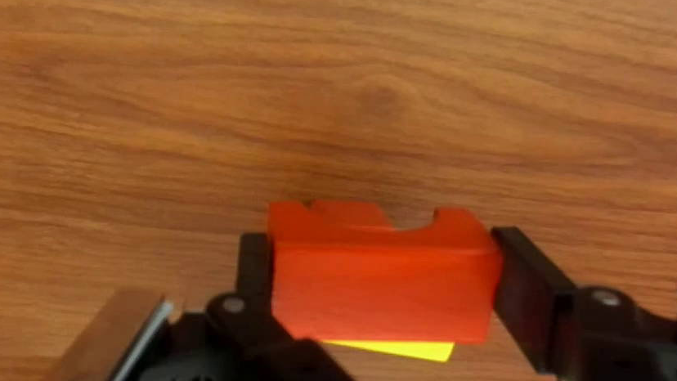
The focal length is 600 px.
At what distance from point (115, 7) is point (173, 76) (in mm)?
32

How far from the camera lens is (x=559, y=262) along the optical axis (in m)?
0.278

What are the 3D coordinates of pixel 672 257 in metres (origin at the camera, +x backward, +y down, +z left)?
(-0.286, 0.031, -0.150)

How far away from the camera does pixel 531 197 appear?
0.266 metres

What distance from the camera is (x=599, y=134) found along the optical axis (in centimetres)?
26.2

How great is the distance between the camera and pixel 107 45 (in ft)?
0.721

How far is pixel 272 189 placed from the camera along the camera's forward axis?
24.7 centimetres

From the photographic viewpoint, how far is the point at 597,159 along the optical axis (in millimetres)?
265

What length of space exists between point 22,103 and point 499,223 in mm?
202

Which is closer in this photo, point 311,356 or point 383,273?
point 311,356

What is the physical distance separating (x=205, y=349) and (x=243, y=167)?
0.135 meters

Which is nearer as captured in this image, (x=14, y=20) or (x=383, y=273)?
(x=383, y=273)

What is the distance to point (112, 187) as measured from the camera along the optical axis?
23.6 cm

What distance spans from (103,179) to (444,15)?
0.149m

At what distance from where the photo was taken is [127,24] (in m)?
0.219

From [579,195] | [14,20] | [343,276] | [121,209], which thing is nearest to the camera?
[343,276]

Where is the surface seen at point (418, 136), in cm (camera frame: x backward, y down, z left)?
(-25.0, -2.2, -3.2)

